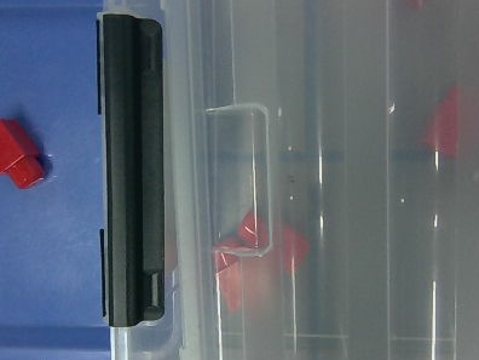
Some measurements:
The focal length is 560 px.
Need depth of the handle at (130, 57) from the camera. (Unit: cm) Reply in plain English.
The handle at (130, 57) is at a depth of 31 cm.

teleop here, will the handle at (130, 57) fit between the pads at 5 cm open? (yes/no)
yes

